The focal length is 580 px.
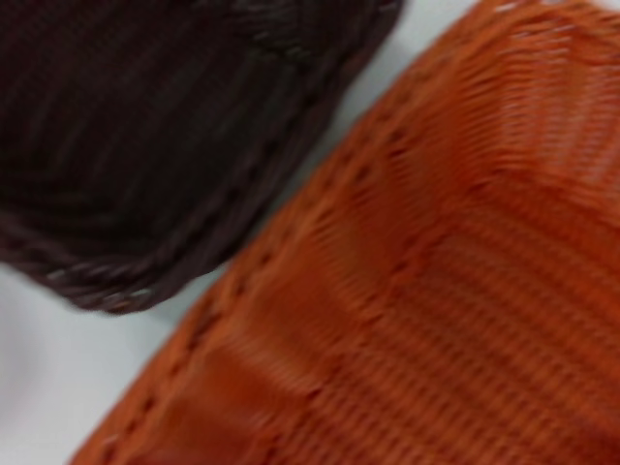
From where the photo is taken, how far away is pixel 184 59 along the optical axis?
1.086 feet

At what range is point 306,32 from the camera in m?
0.303

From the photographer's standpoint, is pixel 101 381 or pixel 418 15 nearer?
pixel 101 381

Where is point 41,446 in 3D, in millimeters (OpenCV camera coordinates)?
(-122, 94, 263)

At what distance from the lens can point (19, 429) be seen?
267 mm

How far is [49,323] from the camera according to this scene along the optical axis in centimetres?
28.5

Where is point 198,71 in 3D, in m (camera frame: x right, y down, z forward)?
(-0.066, -0.091, 0.328)

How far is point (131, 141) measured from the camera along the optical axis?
0.313 metres

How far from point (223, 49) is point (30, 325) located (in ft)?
0.581

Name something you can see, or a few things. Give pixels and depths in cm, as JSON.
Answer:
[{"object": "brown basket", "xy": [166, 145], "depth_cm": 31.3}]

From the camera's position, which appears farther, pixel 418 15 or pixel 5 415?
pixel 418 15

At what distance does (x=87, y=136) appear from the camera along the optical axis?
1.030 ft

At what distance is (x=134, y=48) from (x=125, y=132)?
0.175 feet

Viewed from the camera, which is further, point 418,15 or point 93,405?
point 418,15

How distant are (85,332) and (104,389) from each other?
0.030 meters

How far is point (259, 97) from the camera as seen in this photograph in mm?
322

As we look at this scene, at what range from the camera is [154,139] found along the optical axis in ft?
1.029
